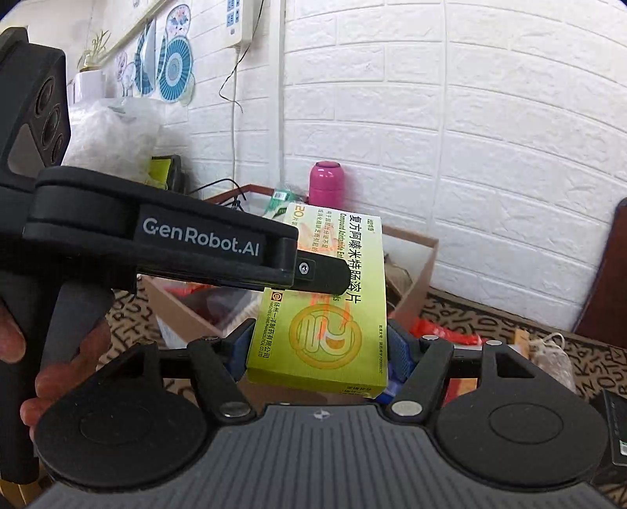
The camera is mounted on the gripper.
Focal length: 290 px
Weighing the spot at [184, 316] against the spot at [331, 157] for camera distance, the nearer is the spot at [184, 316].
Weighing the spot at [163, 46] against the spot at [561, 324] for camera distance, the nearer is the spot at [561, 324].
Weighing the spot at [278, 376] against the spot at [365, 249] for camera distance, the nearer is the spot at [278, 376].
